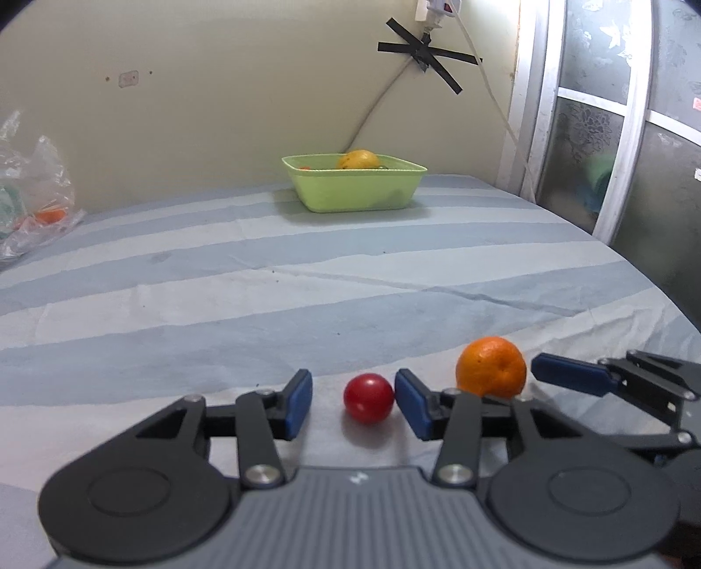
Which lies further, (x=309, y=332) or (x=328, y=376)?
(x=309, y=332)

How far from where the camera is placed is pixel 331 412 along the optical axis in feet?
0.523

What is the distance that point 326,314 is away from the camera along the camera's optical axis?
0.735ft

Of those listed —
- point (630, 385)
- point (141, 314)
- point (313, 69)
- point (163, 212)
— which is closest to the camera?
point (630, 385)

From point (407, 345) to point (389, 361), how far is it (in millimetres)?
19

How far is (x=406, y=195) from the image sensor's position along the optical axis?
39.9cm

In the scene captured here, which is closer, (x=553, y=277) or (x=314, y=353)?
(x=314, y=353)

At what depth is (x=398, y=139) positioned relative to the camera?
0.565 m

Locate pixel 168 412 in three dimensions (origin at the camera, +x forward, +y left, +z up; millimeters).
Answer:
(77, 54, -32)

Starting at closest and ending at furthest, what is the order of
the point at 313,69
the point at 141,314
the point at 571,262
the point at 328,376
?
1. the point at 328,376
2. the point at 141,314
3. the point at 571,262
4. the point at 313,69

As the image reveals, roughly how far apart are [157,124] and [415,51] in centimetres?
46.3

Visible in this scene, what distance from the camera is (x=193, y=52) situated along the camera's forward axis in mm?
345

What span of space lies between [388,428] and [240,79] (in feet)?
1.718

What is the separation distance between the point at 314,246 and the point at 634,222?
21.83 inches

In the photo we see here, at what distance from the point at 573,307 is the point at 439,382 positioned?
16.9 cm

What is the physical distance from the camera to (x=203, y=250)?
29.1 centimetres

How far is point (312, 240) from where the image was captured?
1.037 ft

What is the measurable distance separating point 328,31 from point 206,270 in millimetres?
448

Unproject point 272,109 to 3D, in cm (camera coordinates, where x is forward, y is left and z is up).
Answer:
(45.4, 14.2, 31.0)

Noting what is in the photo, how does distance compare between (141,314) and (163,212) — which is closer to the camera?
(141,314)

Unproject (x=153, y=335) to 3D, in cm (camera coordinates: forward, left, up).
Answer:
(19.1, 14.2, -2.5)

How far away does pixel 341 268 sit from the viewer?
0.277 m

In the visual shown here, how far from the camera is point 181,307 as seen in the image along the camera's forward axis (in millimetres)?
219
